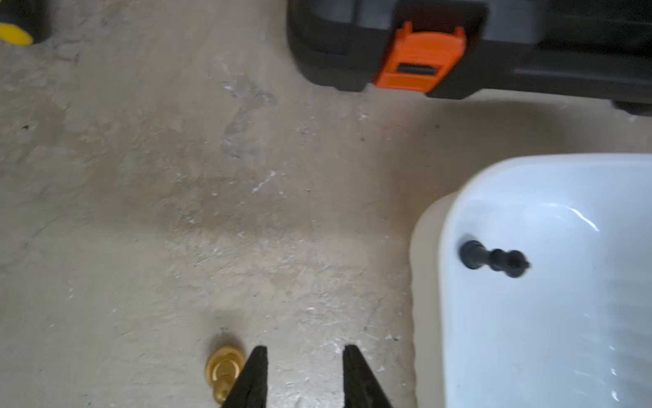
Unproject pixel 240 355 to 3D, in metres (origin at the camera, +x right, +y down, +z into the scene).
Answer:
(-0.057, 0.093, 0.180)

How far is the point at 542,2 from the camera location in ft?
0.460

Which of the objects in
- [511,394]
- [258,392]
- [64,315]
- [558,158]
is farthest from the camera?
[511,394]

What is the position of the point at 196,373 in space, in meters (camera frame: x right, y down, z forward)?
(-0.086, 0.105, 0.178)

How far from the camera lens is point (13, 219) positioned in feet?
0.567

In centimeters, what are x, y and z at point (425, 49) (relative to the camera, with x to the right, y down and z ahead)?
(5.1, -7.5, 14.9)

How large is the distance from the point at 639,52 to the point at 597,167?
0.095m

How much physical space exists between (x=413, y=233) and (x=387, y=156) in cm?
5.4

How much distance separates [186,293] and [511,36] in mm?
231

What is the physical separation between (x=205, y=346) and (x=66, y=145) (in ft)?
0.527

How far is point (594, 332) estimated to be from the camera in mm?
208

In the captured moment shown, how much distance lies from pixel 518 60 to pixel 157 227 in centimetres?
23.6

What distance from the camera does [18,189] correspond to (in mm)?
175

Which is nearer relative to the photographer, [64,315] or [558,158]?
[558,158]

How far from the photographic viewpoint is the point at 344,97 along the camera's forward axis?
8.08 inches

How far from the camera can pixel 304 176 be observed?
0.646 ft

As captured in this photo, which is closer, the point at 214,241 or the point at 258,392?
the point at 258,392

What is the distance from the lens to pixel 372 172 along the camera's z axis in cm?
20.3

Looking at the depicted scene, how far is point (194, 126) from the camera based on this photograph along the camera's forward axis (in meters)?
0.191

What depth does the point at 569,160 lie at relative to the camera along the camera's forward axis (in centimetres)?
14.6

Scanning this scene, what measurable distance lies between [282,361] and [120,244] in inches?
5.17

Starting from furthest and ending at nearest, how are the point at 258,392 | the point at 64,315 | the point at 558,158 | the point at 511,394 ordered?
the point at 511,394 → the point at 64,315 → the point at 558,158 → the point at 258,392
